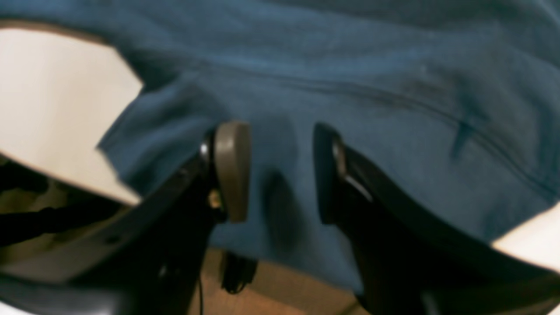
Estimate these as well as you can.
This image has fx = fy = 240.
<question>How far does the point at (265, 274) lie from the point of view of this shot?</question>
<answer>90.8 centimetres</answer>
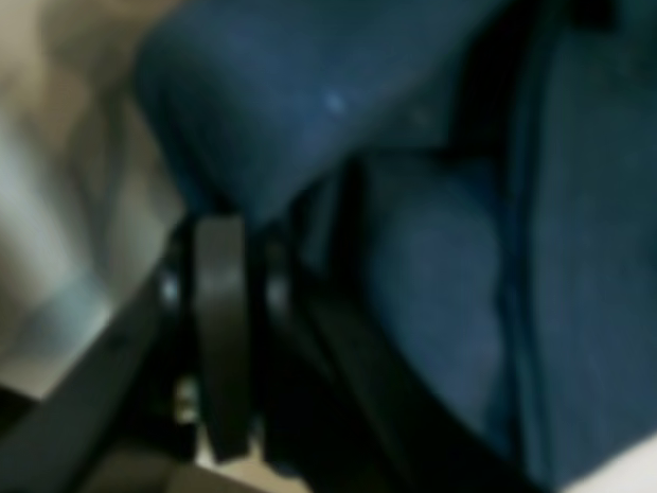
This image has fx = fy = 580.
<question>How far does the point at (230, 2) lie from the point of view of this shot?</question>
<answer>11.6 centimetres</answer>
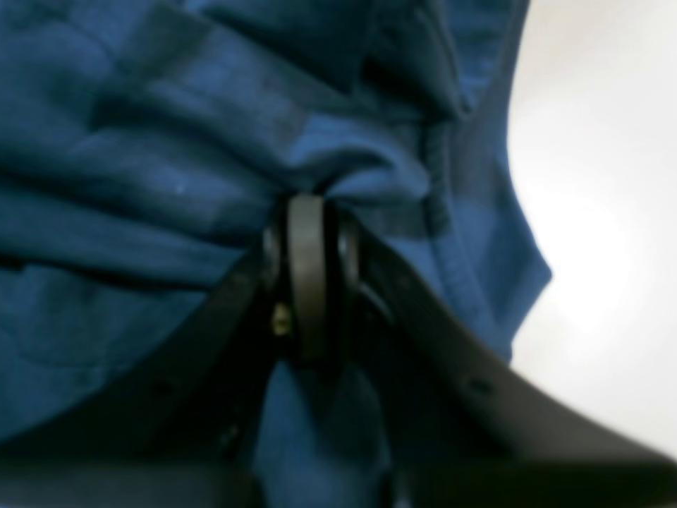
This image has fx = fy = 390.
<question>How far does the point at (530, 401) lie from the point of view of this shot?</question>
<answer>5.7 centimetres</answer>
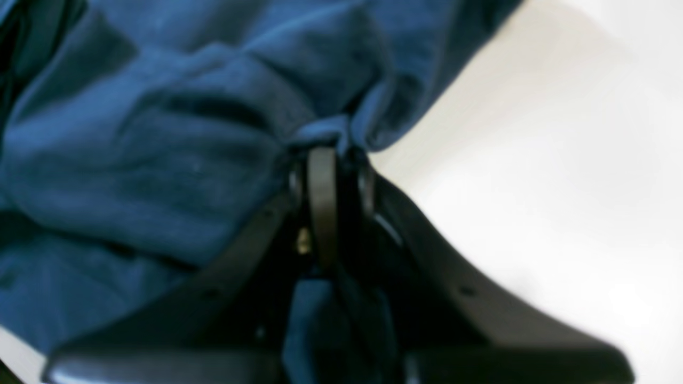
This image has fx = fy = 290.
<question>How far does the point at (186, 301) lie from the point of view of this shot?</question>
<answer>5.5 centimetres</answer>
